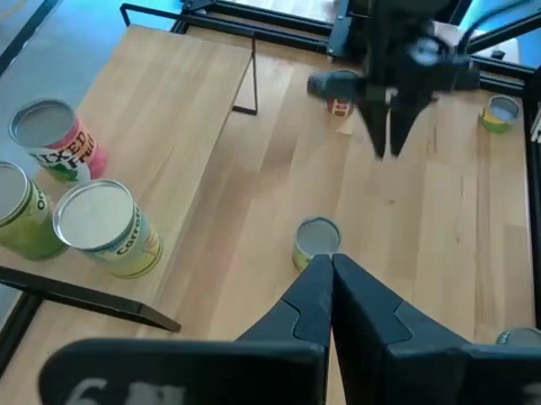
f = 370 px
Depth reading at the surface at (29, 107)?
Depth: 15.6 inches.
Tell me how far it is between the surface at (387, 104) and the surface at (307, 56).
About 16.9 inches apart.
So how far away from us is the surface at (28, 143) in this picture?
Looks like 15.0 inches.
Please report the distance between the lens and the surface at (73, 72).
70.6 inches or so.
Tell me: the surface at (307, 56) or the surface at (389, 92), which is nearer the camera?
The surface at (389, 92), by the look of it.
